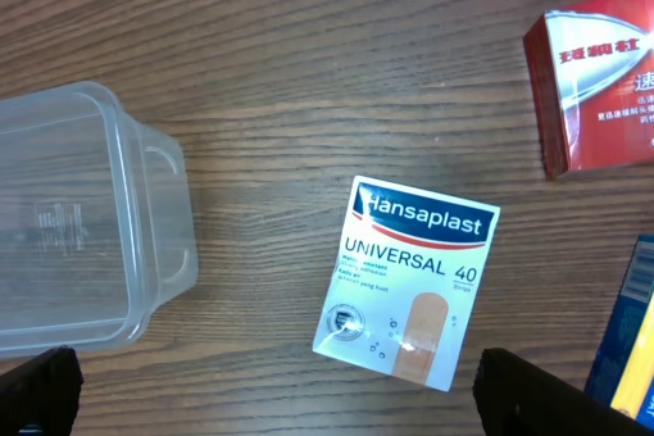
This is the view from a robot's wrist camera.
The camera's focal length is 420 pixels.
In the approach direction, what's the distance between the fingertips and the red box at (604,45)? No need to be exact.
About 0.16 m
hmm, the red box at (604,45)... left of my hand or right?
Right
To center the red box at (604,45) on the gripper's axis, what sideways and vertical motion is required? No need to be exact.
Right 0.17 m; up 0.06 m
